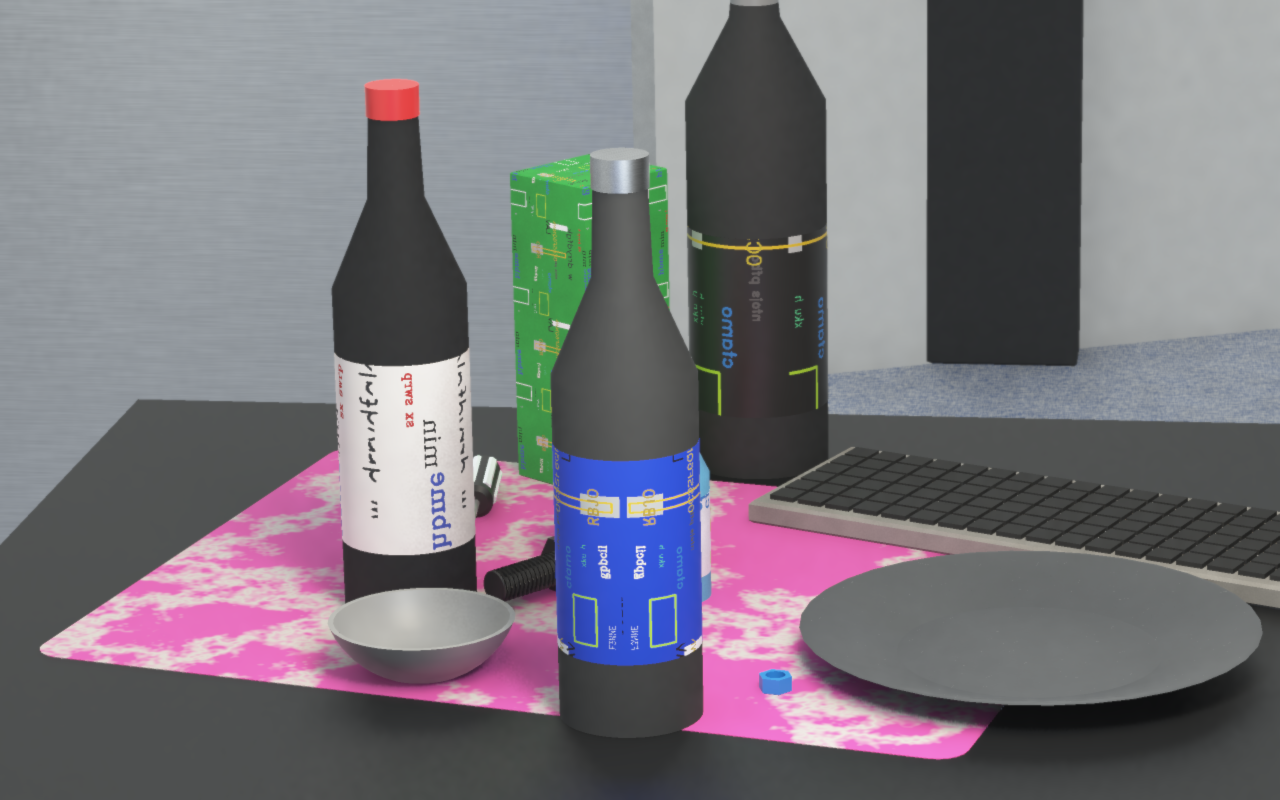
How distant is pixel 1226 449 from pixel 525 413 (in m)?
0.449

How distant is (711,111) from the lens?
2.397m

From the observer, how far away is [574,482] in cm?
199.7

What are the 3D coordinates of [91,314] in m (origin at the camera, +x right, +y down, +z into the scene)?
(-0.596, -0.093, 4.244)

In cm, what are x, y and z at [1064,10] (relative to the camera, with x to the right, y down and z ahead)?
(57.7, -52.9, 530.8)

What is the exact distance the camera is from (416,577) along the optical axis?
219.7 cm

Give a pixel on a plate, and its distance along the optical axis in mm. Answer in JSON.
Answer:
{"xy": [1030, 628], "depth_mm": 2162}

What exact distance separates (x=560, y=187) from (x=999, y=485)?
32.3 centimetres

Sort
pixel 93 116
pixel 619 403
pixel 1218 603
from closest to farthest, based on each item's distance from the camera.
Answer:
pixel 619 403 < pixel 1218 603 < pixel 93 116

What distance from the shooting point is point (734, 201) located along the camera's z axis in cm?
240.4

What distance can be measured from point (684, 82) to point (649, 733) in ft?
10.803

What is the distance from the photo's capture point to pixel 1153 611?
2170 millimetres

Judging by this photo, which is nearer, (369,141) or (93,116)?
(369,141)

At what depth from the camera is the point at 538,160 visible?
13.528 ft

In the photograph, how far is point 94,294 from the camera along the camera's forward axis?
4237 mm

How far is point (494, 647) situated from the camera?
2104 millimetres

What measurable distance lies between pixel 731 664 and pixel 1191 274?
3.522m

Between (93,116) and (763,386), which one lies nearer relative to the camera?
(763,386)
